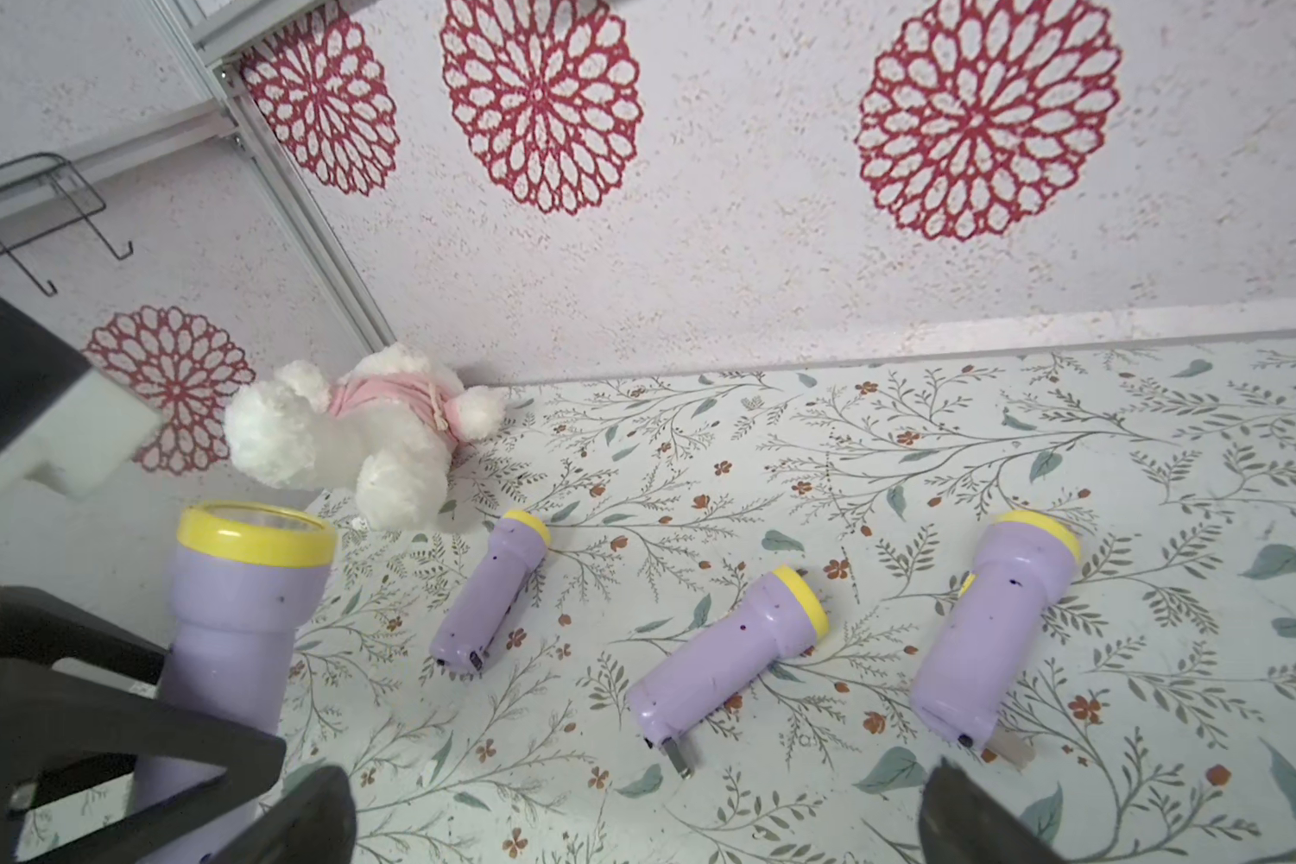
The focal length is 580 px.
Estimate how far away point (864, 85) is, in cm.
44.9
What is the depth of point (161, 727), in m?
0.153
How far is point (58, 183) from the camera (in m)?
0.531
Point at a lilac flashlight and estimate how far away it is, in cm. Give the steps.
Position in the image: (775, 622)
Opposite edges: (648, 743), (805, 582)
Apparent span = sqrt((805 - 648)^2 + (743 - 582)^2) = 225 px
Real span: about 12.1 cm
Distance = focal length * real span / apparent span = 580 * 12.1 / 225 = 31.2 cm
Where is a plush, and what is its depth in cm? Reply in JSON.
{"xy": [372, 432], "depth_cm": 56.8}
